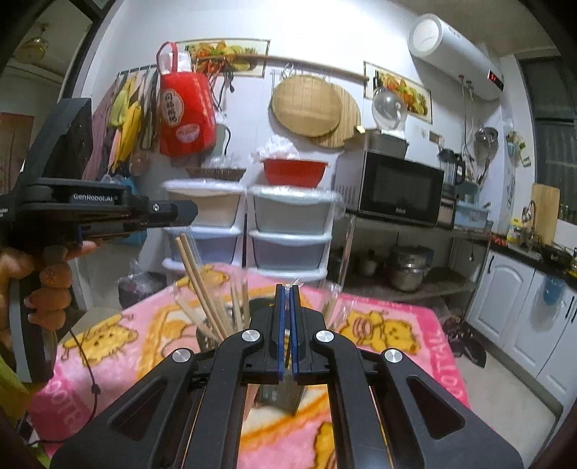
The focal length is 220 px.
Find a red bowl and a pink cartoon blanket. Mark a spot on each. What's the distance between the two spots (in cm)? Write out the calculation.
Red bowl: pixel (301, 173), depth: about 83.3 cm
Pink cartoon blanket: pixel (127, 344), depth: about 33.0 cm
Offset across the image: about 61.0 cm
Depth offset = 83.3 - 33.0 = 50.3 cm
Distance = sqrt(offset across the image^2 + depth offset^2) = sqrt(61.0^2 + 50.3^2) = 79.1 cm
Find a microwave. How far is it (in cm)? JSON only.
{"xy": [377, 183], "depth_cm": 82.1}
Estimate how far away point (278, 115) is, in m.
1.008
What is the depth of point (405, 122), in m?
1.137
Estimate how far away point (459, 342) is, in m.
1.044
